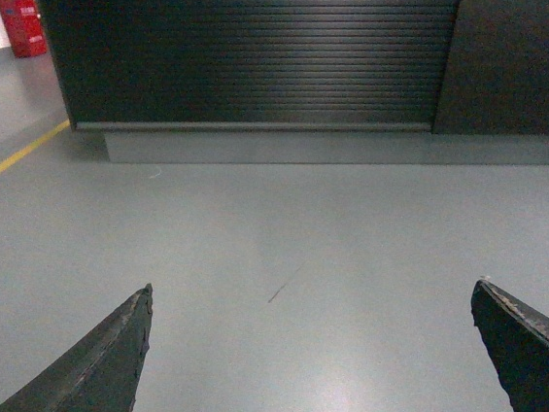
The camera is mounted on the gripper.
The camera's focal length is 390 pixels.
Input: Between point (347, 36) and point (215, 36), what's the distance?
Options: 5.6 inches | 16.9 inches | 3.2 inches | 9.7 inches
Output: 16.9 inches
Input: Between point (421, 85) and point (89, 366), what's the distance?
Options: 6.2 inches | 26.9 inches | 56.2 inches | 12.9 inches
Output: 56.2 inches
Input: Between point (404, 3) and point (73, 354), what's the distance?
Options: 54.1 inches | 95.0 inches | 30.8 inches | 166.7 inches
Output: 54.1 inches
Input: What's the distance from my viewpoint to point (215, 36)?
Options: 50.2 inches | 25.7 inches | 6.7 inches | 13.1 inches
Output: 50.2 inches
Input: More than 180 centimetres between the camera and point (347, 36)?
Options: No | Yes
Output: No
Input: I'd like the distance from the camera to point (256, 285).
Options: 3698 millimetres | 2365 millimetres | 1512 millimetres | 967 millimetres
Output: 967 millimetres
